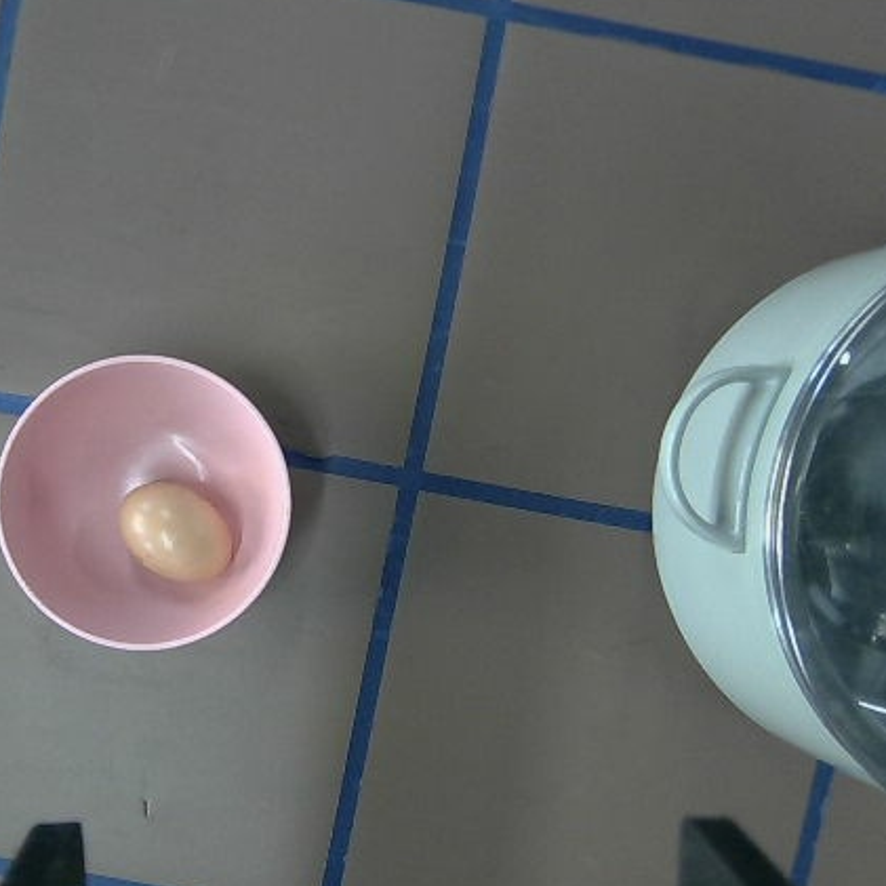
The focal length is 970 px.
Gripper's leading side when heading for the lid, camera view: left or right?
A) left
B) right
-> B
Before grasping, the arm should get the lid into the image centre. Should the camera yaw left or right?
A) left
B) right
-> B
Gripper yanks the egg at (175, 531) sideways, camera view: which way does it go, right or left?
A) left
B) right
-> B
